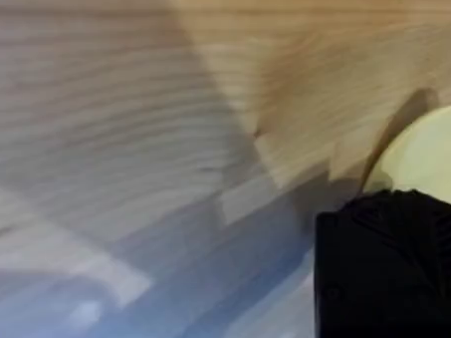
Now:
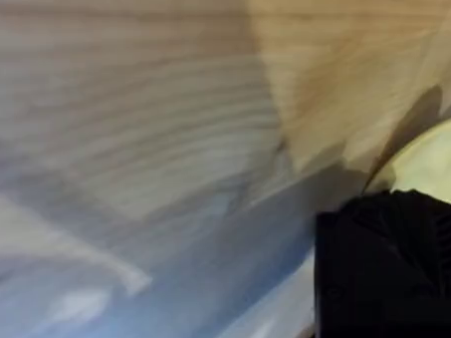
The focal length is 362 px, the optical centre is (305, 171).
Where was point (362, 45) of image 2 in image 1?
[325, 37]
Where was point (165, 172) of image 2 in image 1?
[141, 146]
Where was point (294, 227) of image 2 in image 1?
[290, 215]
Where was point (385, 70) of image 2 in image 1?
[360, 62]
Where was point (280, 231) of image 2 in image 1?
[274, 217]
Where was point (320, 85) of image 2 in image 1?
[286, 74]
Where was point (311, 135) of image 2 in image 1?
[287, 122]
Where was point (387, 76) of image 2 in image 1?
[364, 68]
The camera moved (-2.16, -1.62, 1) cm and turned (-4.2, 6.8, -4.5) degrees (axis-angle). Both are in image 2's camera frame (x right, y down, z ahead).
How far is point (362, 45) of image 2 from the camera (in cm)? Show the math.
Match in image 1: (325, 37)
Lens distortion: small
Corrected for the turn = (325, 37) rotated by (4.2, -6.8, 4.5) degrees = (294, 6)
Parallax in x = 294 - 362 = -68 px
Pixels from centre = 294 - 305 = -11 px
Depth = (focal length * move right - pixels from centre * move ahead) / parallax = (362 * (-2.16) - (-11) * 1) / (-68) = (-781.92 - (-11)) / (-68) = -770.92 / (-68) = 11.3 cm
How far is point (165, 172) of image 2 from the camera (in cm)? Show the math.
Match in image 1: (141, 146)
Lens distortion: small
Corrected for the turn = (141, 146) rotated by (4.2, -6.8, 4.5) degrees = (88, 101)
Parallax in x = 88 - 165 = -77 px
Pixels from centre = 88 - 305 = -217 px
Depth = (focal length * move right - pixels from centre * move ahead) / parallax = (362 * (-2.16) - (-217) * 1) / (-77) = (-781.92 - (-217)) / (-77) = -564.92 / (-77) = 7.3 cm
